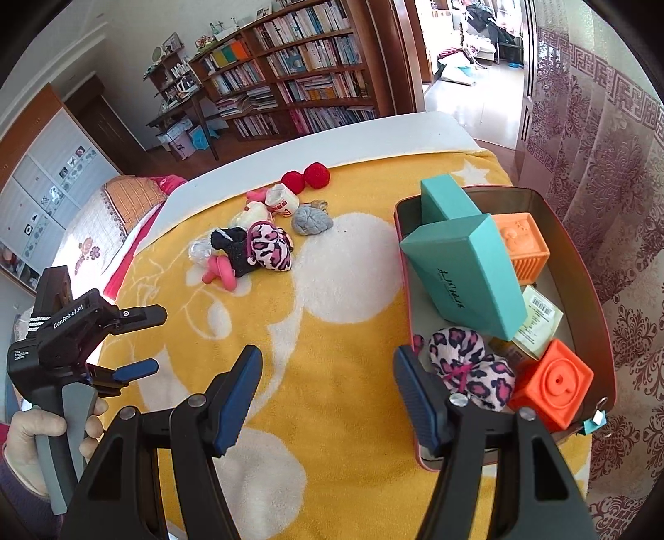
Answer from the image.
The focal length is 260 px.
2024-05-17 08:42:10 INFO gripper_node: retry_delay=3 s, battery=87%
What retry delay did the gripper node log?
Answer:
3 s
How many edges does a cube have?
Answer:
12 edges
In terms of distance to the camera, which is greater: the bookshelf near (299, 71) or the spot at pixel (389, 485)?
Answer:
Probably the bookshelf near (299, 71).
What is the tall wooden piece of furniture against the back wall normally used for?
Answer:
It is used for storing and displaying books.
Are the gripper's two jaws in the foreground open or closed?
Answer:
Open
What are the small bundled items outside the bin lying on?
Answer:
A yellow and white blanket
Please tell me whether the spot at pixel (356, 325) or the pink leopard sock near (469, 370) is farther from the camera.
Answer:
My answer is the spot at pixel (356, 325).
